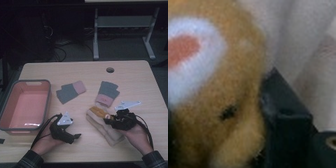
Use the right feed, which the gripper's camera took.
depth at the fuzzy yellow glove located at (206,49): 78 millimeters
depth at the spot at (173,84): 78 millimeters
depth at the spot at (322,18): 126 millimeters
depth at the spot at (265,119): 82 millimeters
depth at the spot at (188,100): 78 millimeters
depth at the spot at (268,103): 83 millimeters
